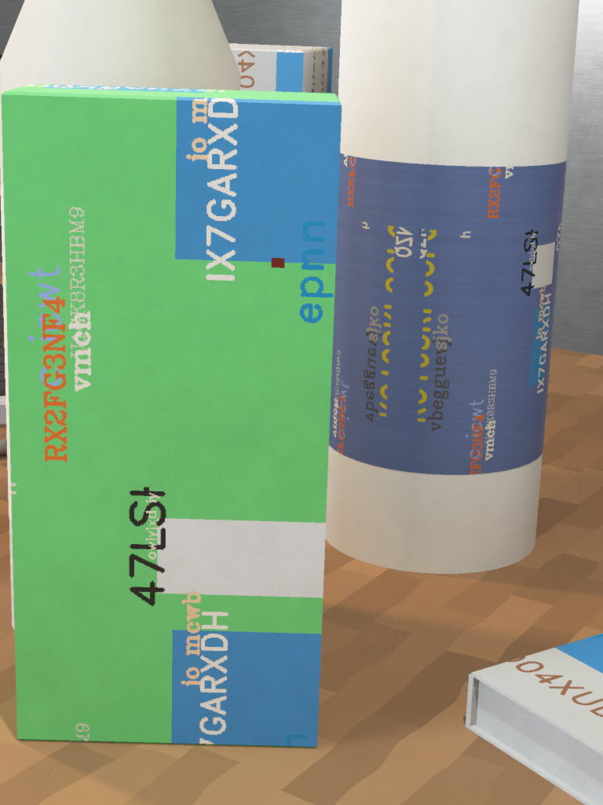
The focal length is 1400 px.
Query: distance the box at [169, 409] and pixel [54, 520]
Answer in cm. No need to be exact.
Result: Around 5 cm.
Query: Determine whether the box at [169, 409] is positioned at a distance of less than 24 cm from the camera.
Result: No.
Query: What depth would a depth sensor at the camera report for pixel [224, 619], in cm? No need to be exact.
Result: Roughly 40 cm from the viewpoint.
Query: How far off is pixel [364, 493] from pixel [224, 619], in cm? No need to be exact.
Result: It's about 15 cm.
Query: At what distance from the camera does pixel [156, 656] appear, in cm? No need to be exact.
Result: That's 40 cm.
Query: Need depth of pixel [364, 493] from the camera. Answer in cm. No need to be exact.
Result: Estimated at 54 cm.
